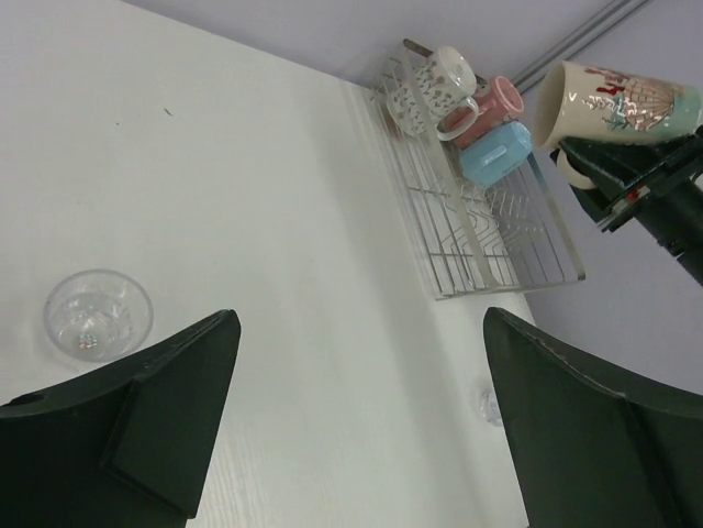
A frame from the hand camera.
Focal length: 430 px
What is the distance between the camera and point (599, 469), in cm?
Approximately 7.7 centimetres.

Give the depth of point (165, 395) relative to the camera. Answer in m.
Approximately 0.096 metres.

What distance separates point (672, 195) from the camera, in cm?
Approximately 39.6 centimetres.

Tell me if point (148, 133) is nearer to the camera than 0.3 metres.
No.

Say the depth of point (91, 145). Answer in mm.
Approximately 389 millimetres.

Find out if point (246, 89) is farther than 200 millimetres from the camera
Yes.

